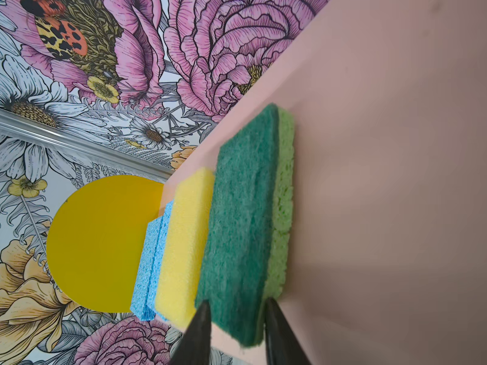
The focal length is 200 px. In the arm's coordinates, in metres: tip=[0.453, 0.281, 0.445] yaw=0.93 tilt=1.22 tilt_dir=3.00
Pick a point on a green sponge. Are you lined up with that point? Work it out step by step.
Green sponge: at (242, 221)
Where the gripper would land if it went straight down: (245, 310)
Error right in the picture ~ 0.000 m
Error up in the picture ~ 0.042 m
Picture right, in the arm's axes = (cos(yaw), sin(yaw)) = (cos(0.93), sin(0.93)) = (0.598, 0.802)
Picture up, in the arm's axes = (-sin(yaw), cos(yaw)) = (-0.802, 0.598)
Move = error right * picture right + error up * picture up = 0.000 * (0.598, 0.802) + 0.042 * (-0.802, 0.598) = (-0.034, 0.025) m
Target = tip + move = (0.453, 0.281) + (-0.034, 0.025) = (0.419, 0.306) m
Length of the move = sqrt((-0.034)**2 + 0.025**2) = 0.042 m
Lined up (within 0.02 m)? 0.042 >= 0.02, so no
